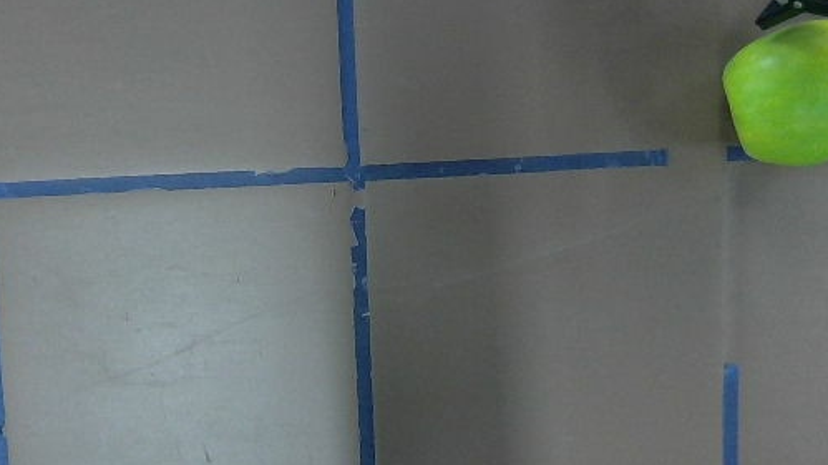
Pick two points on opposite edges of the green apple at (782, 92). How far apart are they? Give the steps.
Physical size ≈ 7.7 cm
Edges: (782, 30), (782, 163)
Size in the image = 163 - 30 = 133 px
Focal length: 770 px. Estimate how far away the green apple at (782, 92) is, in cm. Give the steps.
Depth = focal length · physical size / size in the image = 770 · 7.7 / 133 = 44.6 cm
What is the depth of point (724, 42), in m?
0.481
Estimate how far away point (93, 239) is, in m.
0.490
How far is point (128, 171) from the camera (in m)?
0.485
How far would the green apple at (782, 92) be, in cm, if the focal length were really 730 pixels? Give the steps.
Depth = focal length · physical size / size in the image = 730 · 7.7 / 133 = 42.3 cm
